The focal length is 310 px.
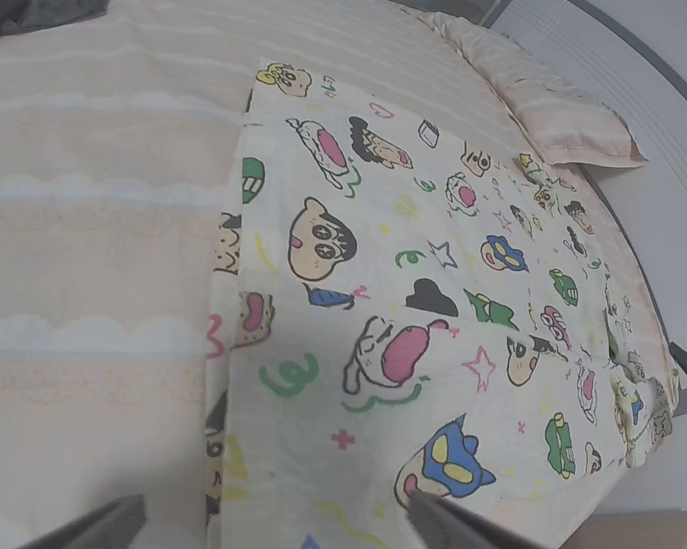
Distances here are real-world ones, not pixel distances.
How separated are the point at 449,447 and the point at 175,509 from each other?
121mm

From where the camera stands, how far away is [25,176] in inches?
4.13

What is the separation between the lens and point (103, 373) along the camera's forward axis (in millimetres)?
85

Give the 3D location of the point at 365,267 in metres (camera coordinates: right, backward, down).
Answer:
(0.011, -0.166, -0.004)

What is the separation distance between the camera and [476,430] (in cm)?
14.4

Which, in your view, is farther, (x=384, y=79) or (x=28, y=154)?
(x=384, y=79)

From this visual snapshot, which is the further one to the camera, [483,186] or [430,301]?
[483,186]

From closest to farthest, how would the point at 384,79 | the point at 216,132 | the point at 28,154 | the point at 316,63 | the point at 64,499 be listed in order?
1. the point at 64,499
2. the point at 28,154
3. the point at 216,132
4. the point at 316,63
5. the point at 384,79

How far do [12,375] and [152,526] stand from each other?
0.076 meters

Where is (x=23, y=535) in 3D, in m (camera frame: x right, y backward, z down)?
(-0.100, -0.040, 0.079)

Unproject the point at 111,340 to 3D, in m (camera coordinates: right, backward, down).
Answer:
(-0.086, -0.092, 0.021)

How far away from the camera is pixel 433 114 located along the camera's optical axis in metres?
0.369

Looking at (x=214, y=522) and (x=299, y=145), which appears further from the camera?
(x=299, y=145)

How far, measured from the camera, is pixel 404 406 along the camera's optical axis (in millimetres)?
122

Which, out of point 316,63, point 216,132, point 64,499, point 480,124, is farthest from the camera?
point 480,124

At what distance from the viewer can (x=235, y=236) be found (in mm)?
143

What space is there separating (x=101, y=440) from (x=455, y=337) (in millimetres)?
161

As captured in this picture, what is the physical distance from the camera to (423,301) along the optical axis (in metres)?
0.175

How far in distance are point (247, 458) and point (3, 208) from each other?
160 millimetres

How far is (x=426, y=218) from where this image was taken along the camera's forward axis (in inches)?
8.92

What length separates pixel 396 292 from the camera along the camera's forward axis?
0.167m

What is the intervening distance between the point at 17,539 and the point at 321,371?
5.03 inches

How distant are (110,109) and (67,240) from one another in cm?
10.2
